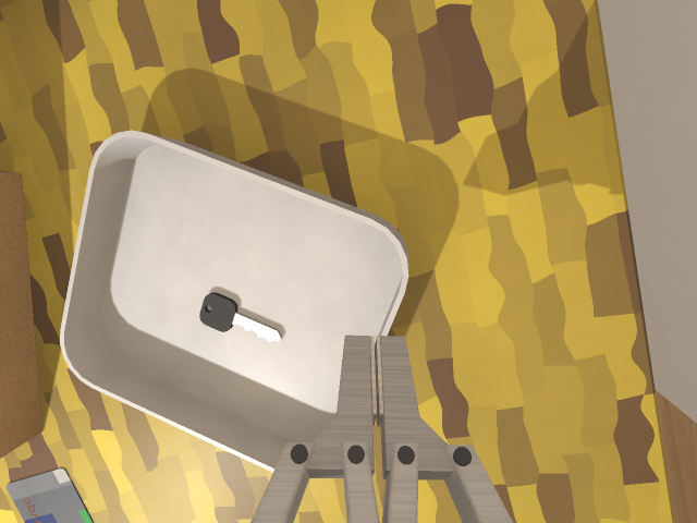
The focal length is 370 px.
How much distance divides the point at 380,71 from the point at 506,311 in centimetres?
12.2

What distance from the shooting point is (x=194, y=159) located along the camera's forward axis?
181 mm

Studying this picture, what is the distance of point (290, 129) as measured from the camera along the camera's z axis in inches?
6.81

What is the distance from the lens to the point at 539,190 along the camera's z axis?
159 mm

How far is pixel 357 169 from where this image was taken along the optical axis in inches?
6.73

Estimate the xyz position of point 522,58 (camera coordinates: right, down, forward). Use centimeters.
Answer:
(7.1, -8.3, 15.1)

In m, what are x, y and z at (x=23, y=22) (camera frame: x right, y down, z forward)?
(-0.164, -0.121, 0.187)

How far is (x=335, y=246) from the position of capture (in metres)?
0.176

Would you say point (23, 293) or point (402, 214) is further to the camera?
point (23, 293)

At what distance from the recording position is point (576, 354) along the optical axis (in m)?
0.169

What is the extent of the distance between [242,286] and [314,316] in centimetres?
4.0

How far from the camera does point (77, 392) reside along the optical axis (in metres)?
0.224

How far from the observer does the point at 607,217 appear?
6.16 inches

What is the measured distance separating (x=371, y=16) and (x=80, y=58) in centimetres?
14.7

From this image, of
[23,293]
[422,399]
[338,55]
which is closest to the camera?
[338,55]

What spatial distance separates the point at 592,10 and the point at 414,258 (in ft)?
0.394

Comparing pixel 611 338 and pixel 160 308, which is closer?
pixel 611 338
